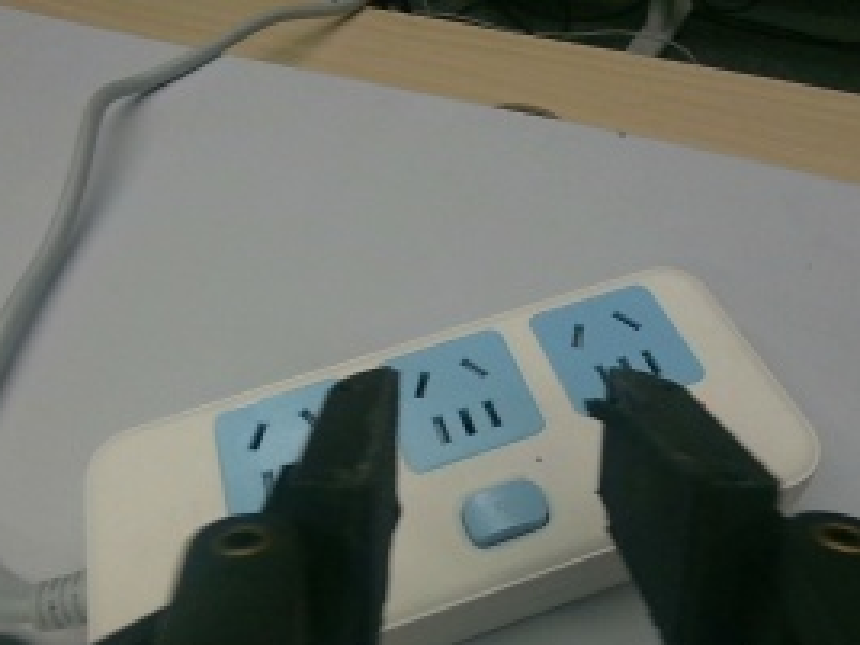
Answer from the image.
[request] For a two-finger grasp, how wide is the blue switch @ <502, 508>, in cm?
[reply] 1.2 centimetres
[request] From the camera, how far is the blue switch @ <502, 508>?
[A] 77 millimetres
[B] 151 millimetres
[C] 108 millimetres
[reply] B
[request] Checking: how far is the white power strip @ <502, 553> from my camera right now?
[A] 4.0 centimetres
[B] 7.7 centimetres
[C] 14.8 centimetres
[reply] C
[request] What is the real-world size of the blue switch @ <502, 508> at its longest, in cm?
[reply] 1.7 centimetres
